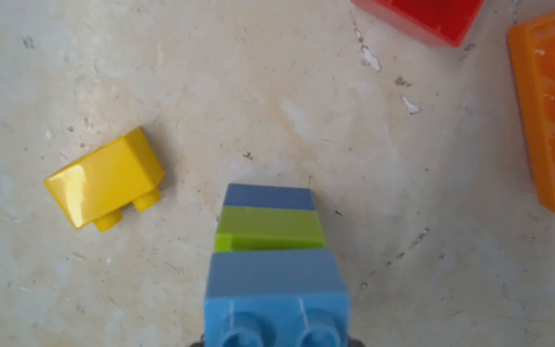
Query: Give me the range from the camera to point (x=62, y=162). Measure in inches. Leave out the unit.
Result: 5.4
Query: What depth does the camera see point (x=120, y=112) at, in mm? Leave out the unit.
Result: 132
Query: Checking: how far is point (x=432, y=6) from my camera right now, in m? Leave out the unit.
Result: 0.106
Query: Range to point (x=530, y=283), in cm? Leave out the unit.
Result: 15.7
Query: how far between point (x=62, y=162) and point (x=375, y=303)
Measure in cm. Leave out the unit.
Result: 13.3
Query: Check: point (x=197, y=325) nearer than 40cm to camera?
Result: Yes.
